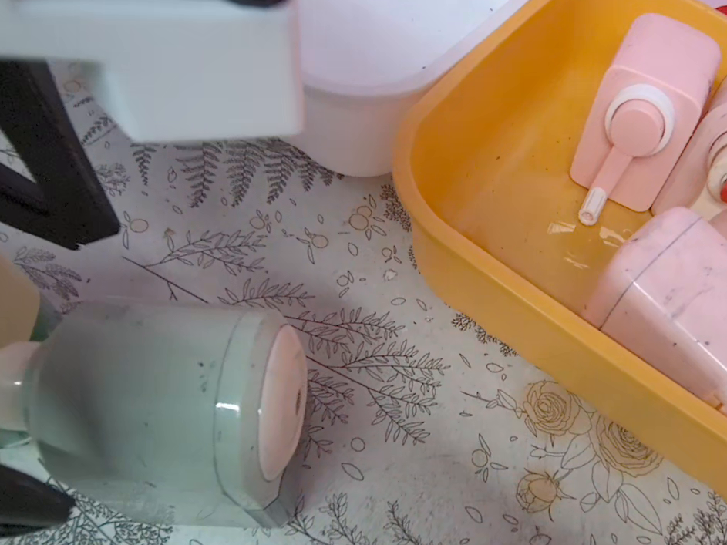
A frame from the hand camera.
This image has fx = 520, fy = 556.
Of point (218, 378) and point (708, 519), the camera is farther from point (708, 519).
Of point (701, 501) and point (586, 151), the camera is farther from point (586, 151).
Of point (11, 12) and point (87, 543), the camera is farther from point (87, 543).
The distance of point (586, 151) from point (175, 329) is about 9.2 inches.
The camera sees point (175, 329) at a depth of 6.8 inches.
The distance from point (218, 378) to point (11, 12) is 3.8 inches.
